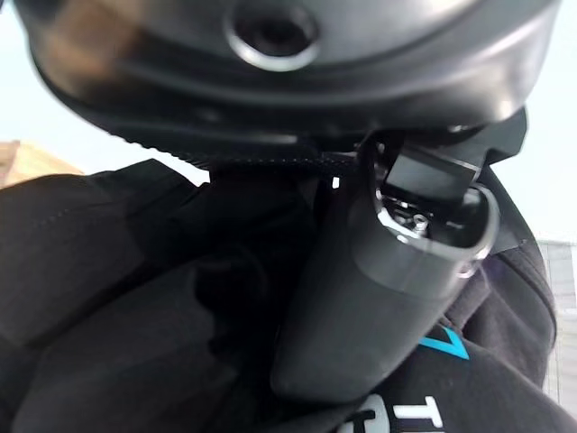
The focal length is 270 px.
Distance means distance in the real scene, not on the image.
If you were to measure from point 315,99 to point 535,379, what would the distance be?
0.168 meters

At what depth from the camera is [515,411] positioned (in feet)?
0.273

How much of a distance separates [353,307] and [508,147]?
0.055 meters

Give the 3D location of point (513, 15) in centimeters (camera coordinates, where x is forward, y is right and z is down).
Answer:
(4.1, 3.3, -3.2)

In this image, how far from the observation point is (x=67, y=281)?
96 mm

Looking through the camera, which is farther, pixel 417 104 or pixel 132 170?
pixel 132 170

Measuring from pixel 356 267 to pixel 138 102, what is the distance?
0.186ft

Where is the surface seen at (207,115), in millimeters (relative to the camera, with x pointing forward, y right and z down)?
(58, -20, -23)

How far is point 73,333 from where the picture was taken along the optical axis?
0.090 m

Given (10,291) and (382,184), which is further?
(10,291)

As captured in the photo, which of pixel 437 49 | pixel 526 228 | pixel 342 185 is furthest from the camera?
pixel 526 228

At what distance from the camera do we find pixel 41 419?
0.075 m

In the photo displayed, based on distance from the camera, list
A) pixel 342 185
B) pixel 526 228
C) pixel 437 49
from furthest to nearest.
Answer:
pixel 526 228 → pixel 342 185 → pixel 437 49

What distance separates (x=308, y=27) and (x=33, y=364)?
122 millimetres

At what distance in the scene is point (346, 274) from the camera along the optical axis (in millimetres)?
62

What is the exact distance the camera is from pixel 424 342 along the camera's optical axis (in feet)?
0.297

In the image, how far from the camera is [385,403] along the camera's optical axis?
7.3 cm

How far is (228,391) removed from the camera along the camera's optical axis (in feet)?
0.255

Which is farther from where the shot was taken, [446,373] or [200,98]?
[446,373]

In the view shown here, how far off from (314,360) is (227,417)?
0.030 meters

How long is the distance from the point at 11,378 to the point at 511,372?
0.543 feet

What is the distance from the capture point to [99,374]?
78 mm

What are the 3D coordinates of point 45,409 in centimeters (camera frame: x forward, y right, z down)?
(7.6, -7.3, 5.2)
